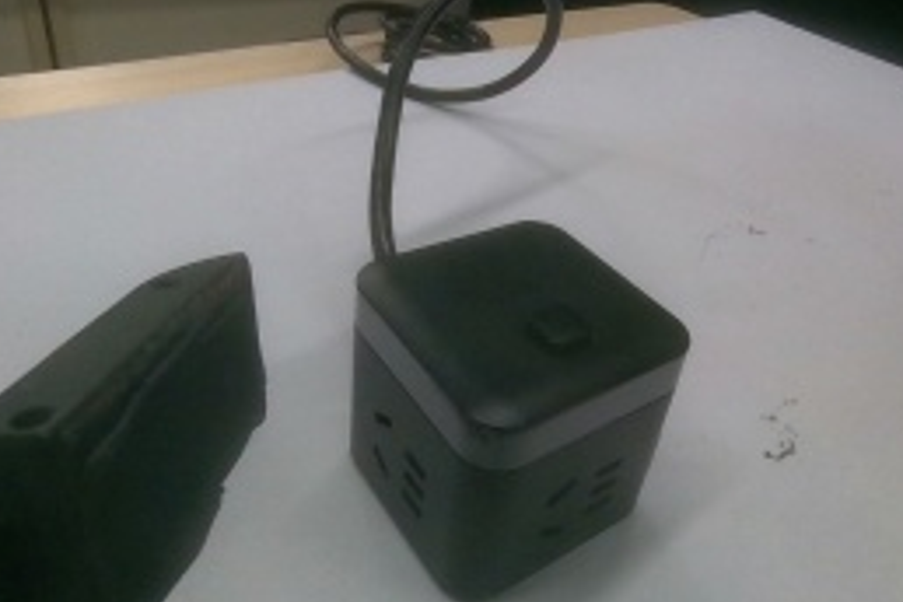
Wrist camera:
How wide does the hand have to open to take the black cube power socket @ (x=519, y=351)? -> Approx. 83 millimeters
